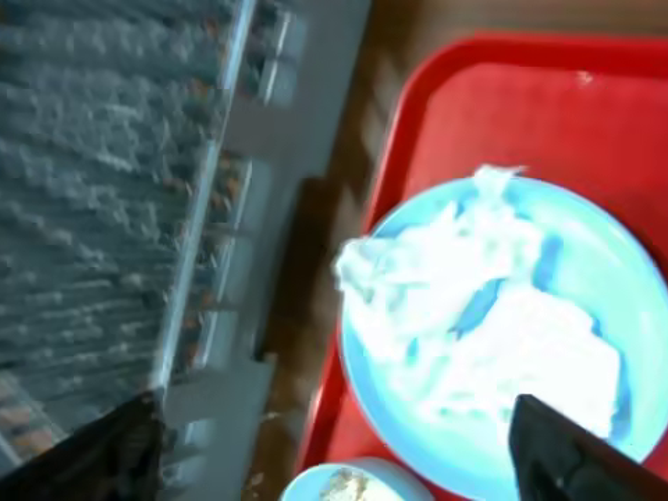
plate position in the image: (393, 404)
